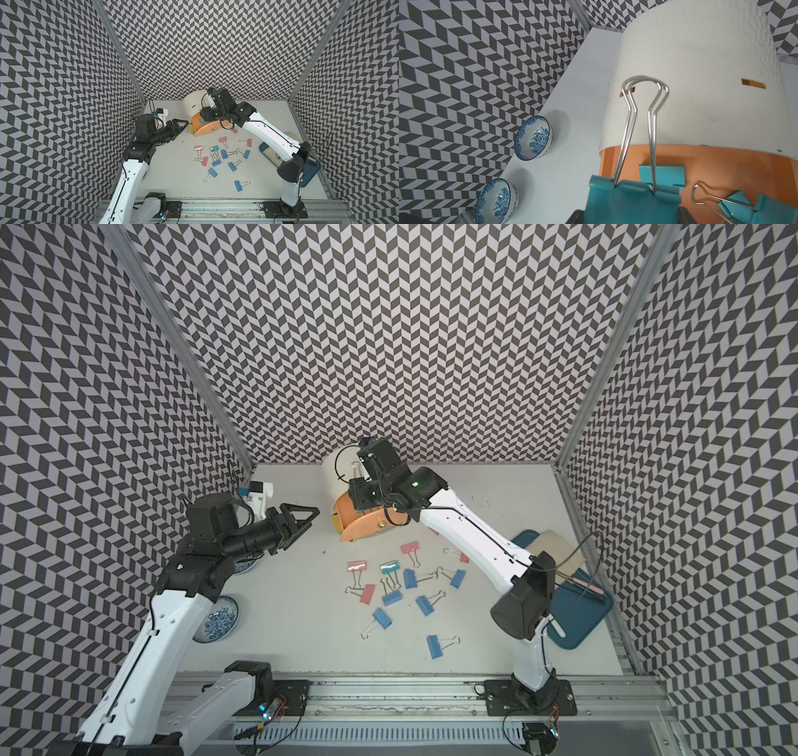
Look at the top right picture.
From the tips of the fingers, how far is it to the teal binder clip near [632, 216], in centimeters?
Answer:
1.8
